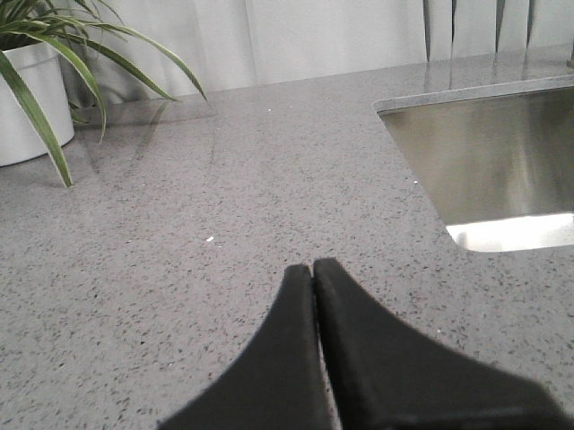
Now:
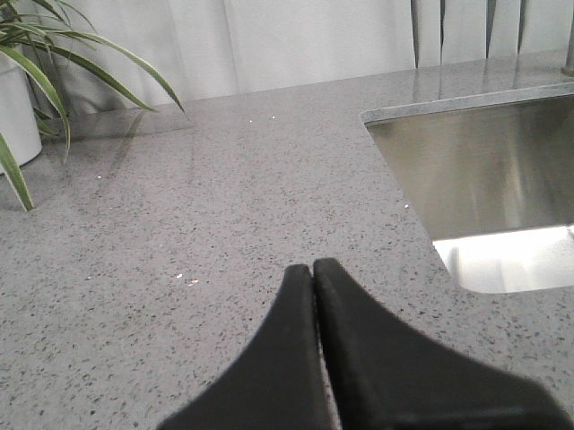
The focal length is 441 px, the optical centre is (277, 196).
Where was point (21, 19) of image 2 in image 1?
[58, 12]
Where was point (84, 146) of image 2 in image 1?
[113, 132]
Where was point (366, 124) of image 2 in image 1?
[378, 112]
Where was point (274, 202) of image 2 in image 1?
[293, 180]
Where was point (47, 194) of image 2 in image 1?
[83, 173]
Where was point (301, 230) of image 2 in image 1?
[318, 202]
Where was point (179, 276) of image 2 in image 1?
[210, 239]
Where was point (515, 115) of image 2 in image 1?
[522, 105]
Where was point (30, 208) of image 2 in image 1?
[69, 184]
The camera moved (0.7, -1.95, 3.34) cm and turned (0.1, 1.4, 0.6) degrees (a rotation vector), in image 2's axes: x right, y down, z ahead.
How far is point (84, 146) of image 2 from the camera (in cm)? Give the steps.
Same point in image 1: (113, 132)
Lens distortion: small
Without the rotation = (113, 132) rotated by (-0.1, -1.4, -0.6) degrees = (100, 134)
Shift in x = 100 - 84 = 16 px
Pixels from centre = 100 - 277 = -177 px
Depth = (focal length · move right - pixels from centre · move ahead) / shift = (441 · 0.7 - (-177) · 3.34) / 16 = (308.7 - (-591.18)) / 16 = 899.88 / 16 = 56.2 cm
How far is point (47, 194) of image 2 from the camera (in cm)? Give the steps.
Same point in image 1: (83, 173)
Lens distortion: small
Without the rotation = (83, 173) rotated by (-0.1, -1.4, -0.6) degrees = (70, 176)
Shift in x = 70 - 47 = 23 px
Pixels from centre = 70 - 277 = -207 px
Depth = (focal length · move right - pixels from centre · move ahead) / shift = (441 · 0.7 - (-207) · 3.34) / 23 = (308.7 - (-691.38)) / 23 = 1000.08 / 23 = 43.5 cm
